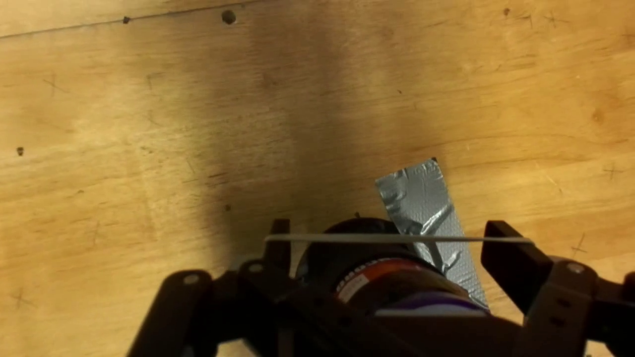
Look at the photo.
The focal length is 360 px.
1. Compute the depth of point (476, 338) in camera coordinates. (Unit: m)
Approx. 0.08 meters.
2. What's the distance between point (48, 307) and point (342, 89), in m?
Approx. 0.25 meters.
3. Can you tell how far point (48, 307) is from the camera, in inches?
Approx. 10 inches.
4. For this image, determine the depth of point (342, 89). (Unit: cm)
Approx. 26 centimeters.
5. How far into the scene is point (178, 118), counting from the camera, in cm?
Approx. 25 centimeters.
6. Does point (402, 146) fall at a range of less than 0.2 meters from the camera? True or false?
False.
